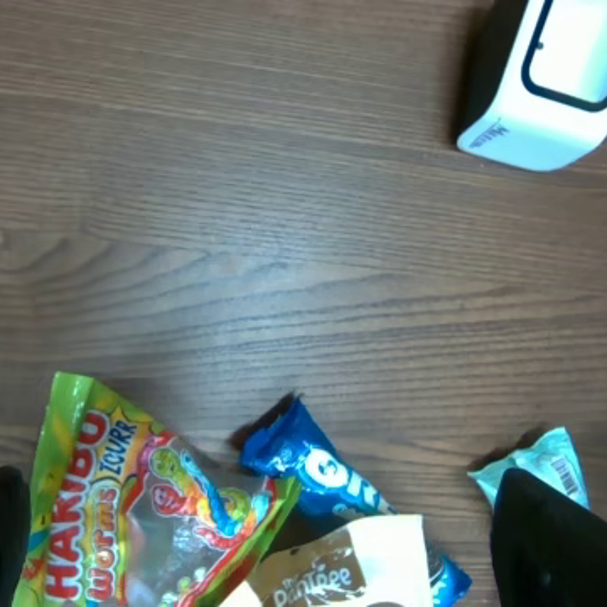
| the teal packet near (548, 457) left-right offset from the fingertips | 8.8 inches right. |
| alignment offset from the gripper axis to the white barcode scanner near (560, 48) | 7.7 inches right; 2.7 inches up. |
| the blue Oreo pack near (287, 449) fingertip range | 10.3 inches. |
